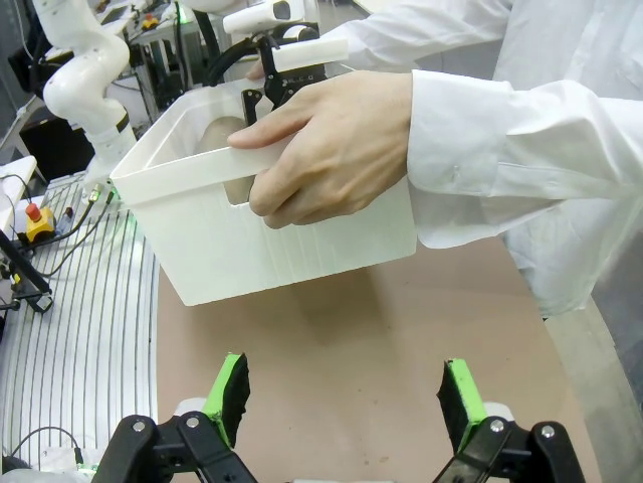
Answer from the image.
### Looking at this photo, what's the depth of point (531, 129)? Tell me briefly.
Relative to the camera, point (531, 129) sits at a depth of 22.2 centimeters.

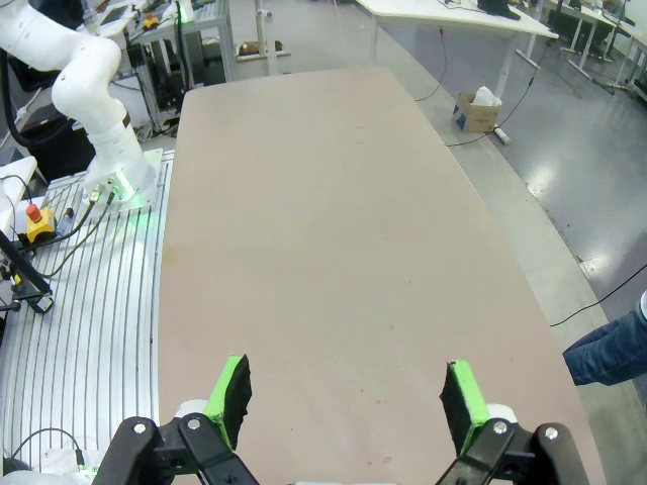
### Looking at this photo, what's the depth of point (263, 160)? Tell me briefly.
Relative to the camera, point (263, 160) sits at a depth of 73.1 centimeters.

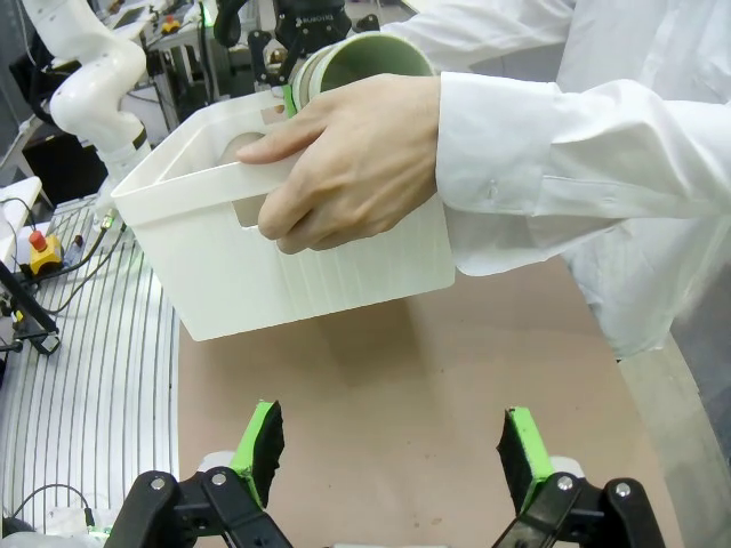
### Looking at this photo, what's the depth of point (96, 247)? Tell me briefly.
Relative to the camera, point (96, 247) sits at a depth of 77.0 centimeters.

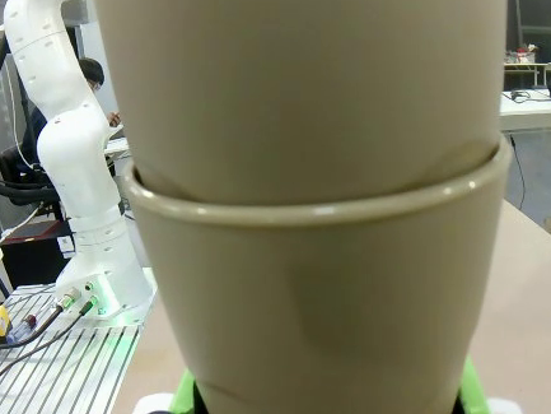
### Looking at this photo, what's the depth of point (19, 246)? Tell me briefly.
Relative to the camera, point (19, 246) sits at a depth of 209.8 centimeters.

